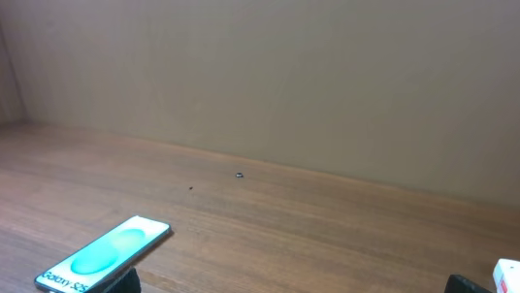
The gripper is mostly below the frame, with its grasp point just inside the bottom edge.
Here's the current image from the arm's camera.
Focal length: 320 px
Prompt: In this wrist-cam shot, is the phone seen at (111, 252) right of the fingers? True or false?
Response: false

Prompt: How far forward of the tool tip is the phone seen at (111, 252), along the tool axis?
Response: 23.1 centimeters

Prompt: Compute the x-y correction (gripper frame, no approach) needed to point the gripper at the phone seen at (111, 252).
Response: left: 22.1 centimeters; down: 17.3 centimeters

